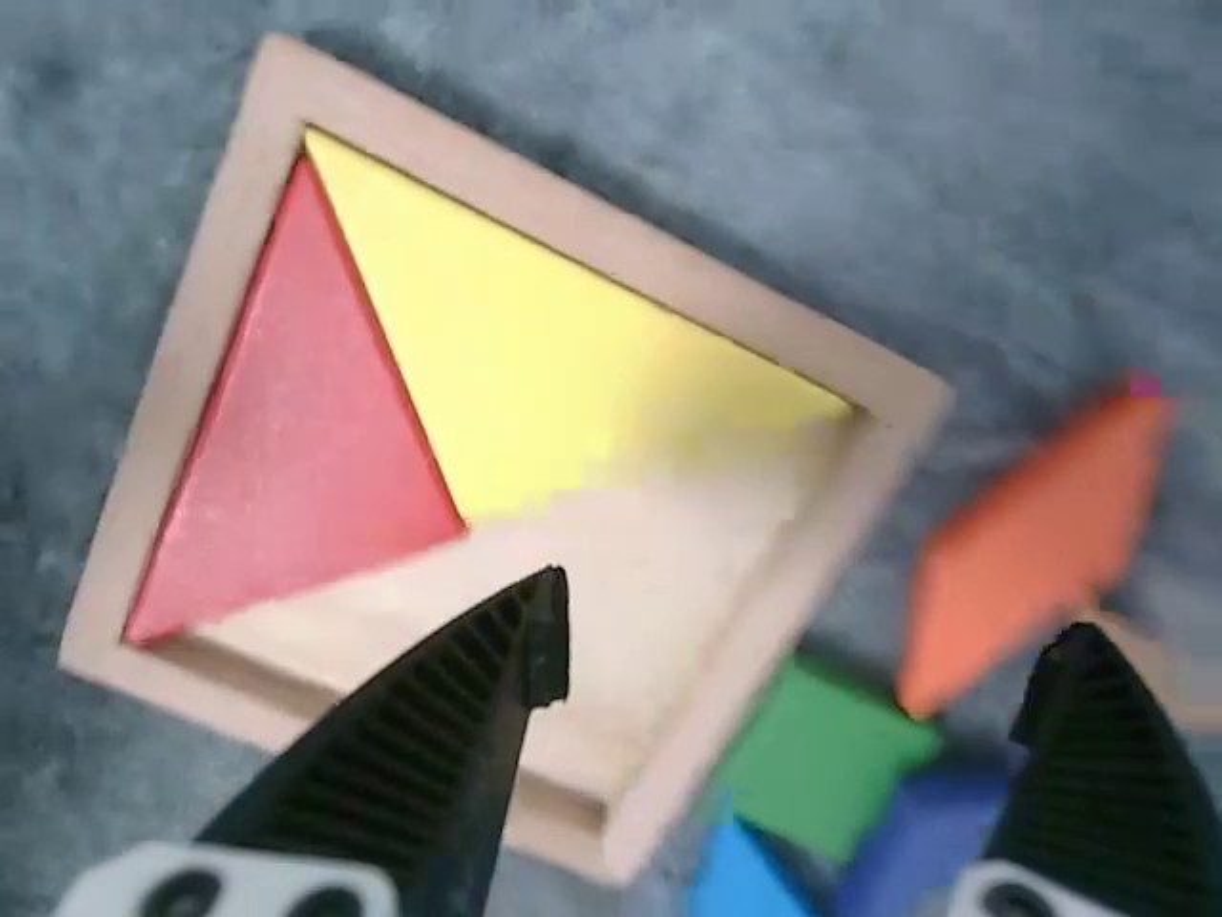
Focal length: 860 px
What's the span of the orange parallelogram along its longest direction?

61 millimetres

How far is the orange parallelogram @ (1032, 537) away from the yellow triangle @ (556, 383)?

89 millimetres

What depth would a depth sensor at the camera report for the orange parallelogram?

154 millimetres

